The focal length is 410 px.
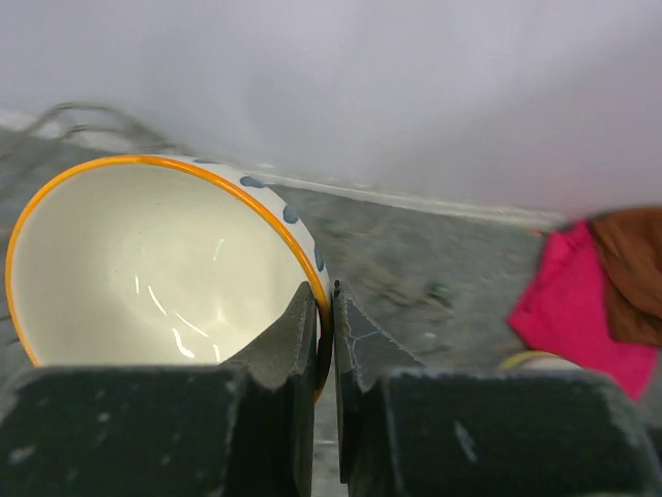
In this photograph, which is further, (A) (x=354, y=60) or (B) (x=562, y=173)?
(B) (x=562, y=173)

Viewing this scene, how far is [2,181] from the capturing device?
42.5 centimetres

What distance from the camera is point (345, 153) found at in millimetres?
447

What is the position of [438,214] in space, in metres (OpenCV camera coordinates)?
(0.141, -0.046, 0.532)

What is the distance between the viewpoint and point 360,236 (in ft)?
1.618

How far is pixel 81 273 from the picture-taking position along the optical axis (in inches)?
5.95

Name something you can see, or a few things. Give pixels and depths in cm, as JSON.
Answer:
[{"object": "cream bowl", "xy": [155, 259], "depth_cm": 16.2}]

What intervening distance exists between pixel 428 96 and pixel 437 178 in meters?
0.135

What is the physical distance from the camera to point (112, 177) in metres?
0.133

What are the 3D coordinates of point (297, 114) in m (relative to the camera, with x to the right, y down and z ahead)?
(-0.033, -0.133, 0.397)

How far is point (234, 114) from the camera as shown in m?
0.406

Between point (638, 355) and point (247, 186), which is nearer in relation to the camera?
point (247, 186)

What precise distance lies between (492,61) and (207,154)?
31.4 cm

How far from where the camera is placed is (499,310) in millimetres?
500

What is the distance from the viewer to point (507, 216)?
54.6 cm

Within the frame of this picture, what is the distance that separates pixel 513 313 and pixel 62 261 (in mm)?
486

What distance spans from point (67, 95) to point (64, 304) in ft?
1.187

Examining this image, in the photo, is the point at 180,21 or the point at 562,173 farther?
the point at 562,173
